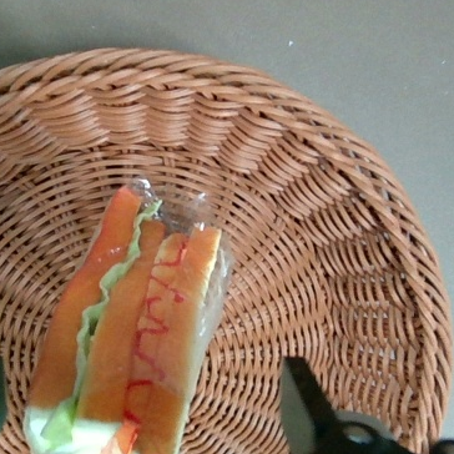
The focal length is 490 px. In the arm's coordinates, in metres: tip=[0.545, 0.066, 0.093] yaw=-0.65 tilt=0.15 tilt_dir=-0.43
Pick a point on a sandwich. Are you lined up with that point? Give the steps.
Sandwich: at (131, 343)
Spot straight below the gripper: (147, 367)
Gap right in the image ≈ -0.006 m
Gap up in the image ≈ 0.014 m
Image right, in the arm's axes = (cos(yaw), sin(yaw)) = (cos(-0.65), sin(-0.65)) = (0.796, -0.605)
Image up, in the arm's axes = (-sin(yaw), cos(yaw)) = (0.605, 0.796)
Move = gap right × image right + gap up × image up = -0.006 × (0.796, -0.605) + 0.014 × (0.605, 0.796) = (0.004, 0.015) m
New position = tip + move = (0.545, 0.066) + (0.004, 0.015) = (0.549, 0.081) m
Length of the move = √(0.004² + 0.015²) = 0.016 m
Lined up (within 0.02 m)? 0.016 < 0.02, so yes
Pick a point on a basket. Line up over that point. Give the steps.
Basket: at (317, 206)
Spot straight below the gripper: (147, 367)
Gap right in the image ≈ 0.088 m
Gap up in the image ≈ 0.045 m
Image right, in the arm's axes = (cos(yaw), sin(yaw)) = (cos(-0.65), sin(-0.65)) = (0.796, -0.605)
Image up, in the arm's axes = (-sin(yaw), cos(yaw)) = (0.605, 0.796)
Move = gap right × image right + gap up × image up = 0.088 × (0.796, -0.605) + 0.045 × (0.605, 0.796) = (0.097, -0.017) m
New position = tip + move = (0.545, 0.066) + (0.097, -0.017) = (0.642, 0.049) m
Length of the move = √(0.097² + (-0.017)²) = 0.098 m
Lined up before moving (within 0.02 m)? 0.098 ≥ 0.02, so no
